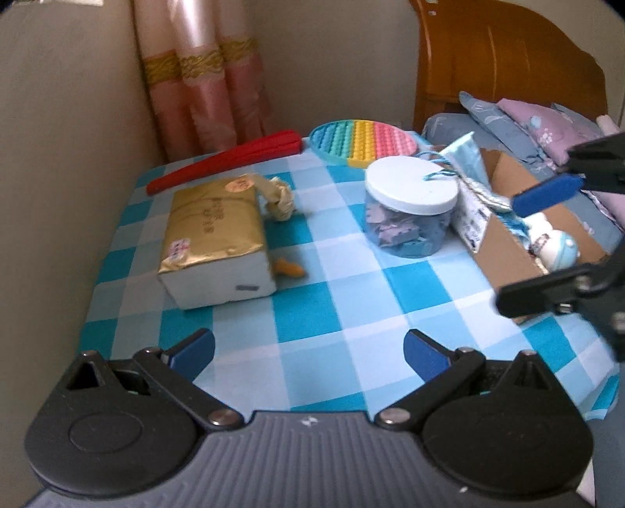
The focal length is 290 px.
How much farther point (292, 222) is than point (208, 357) from the camera: 217 millimeters.
The depth at point (310, 378) is 213 millimeters.
Between point (234, 150) and point (292, 222), the distance is 217 millimeters.
For point (463, 171) versus point (234, 150), closer to the camera is point (463, 171).
From the viewpoint of this photo, point (114, 300) is 274 millimeters away.
Between point (415, 28) and point (114, 300), the distance is 1385 millimeters.
